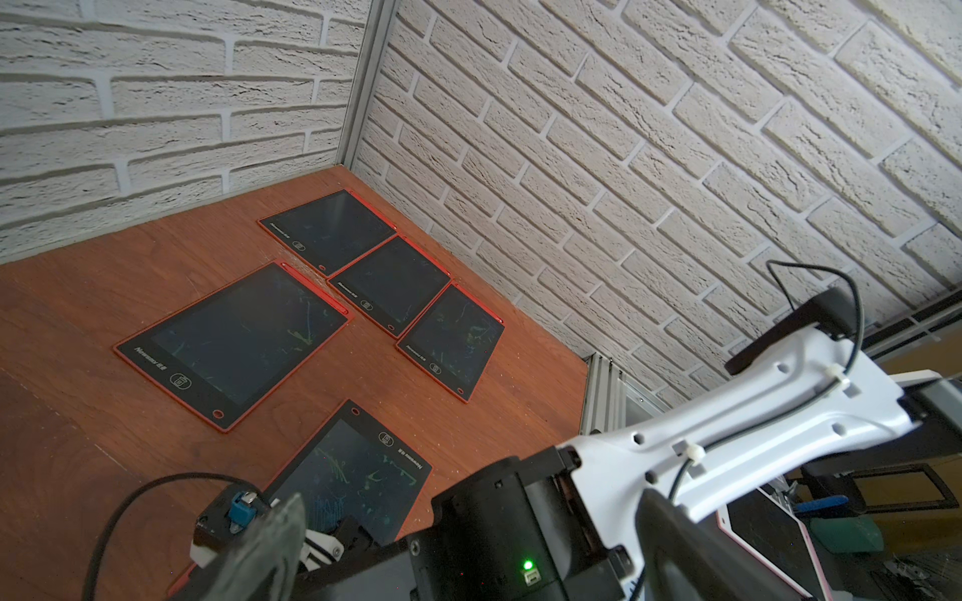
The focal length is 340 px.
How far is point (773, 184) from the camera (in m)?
0.514
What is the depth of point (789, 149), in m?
0.489
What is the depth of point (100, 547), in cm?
26.9
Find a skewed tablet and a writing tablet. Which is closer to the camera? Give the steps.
Skewed tablet: at (332, 228), depth: about 60.8 cm
Writing tablet: at (222, 351), depth: about 39.8 cm
Depths: 39.8 < 60.8
Closer to the camera: writing tablet
